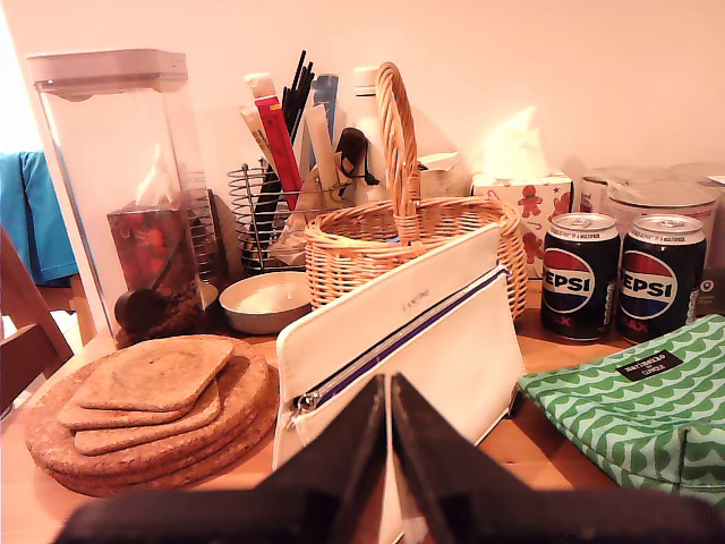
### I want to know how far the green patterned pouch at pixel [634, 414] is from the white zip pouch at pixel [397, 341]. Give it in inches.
7.0

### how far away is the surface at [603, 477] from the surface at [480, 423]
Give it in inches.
3.2

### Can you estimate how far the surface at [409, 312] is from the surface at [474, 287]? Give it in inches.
2.9

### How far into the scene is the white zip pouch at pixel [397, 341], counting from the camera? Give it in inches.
11.5

